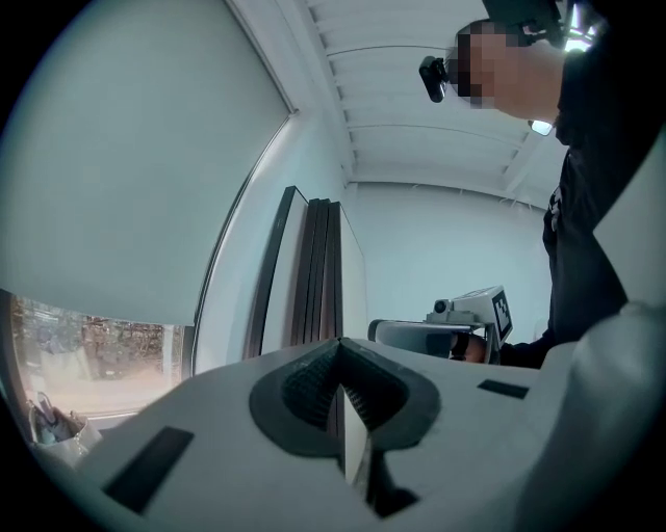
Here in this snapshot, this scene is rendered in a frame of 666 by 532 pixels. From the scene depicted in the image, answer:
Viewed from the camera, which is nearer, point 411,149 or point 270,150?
point 270,150

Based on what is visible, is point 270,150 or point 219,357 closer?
point 219,357

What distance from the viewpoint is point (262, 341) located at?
0.56 meters

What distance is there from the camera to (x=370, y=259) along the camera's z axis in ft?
5.12

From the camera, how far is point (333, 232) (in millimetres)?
751

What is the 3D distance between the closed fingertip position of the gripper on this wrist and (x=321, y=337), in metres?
0.57

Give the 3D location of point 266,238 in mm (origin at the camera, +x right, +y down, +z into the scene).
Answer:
(-326, -129, 714)

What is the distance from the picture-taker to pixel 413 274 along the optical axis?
1412 mm

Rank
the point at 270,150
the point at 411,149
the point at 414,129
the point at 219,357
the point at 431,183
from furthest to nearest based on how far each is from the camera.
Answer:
1. the point at 431,183
2. the point at 411,149
3. the point at 414,129
4. the point at 270,150
5. the point at 219,357

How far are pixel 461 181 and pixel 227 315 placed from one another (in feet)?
7.87

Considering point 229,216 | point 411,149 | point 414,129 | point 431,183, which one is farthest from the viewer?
point 431,183

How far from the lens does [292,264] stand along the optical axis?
0.75 metres

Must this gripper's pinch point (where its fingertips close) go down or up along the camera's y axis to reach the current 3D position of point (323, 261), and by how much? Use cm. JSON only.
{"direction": "up", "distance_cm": 7.1}

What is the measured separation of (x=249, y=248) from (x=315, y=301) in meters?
0.38

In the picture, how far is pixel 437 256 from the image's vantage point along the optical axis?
1402mm

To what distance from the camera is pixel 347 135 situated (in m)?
1.34

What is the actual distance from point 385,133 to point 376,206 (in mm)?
790

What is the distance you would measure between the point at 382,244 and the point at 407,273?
15.30 inches

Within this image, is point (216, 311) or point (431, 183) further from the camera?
point (431, 183)

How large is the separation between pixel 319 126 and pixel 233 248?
46.65 inches

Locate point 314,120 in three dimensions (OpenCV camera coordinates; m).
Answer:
(-0.155, -1.123, 0.948)

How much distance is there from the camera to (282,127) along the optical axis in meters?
0.92

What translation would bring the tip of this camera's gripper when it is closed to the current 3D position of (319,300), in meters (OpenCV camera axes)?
(-0.072, 0.102, 0.558)

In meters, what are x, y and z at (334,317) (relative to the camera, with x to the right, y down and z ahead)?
(-0.001, 0.217, 0.630)

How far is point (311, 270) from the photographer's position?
0.72 metres

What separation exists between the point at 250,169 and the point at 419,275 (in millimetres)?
1608

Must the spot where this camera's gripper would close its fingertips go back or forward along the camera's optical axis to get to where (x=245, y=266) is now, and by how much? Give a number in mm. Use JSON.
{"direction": "forward", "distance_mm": 508}
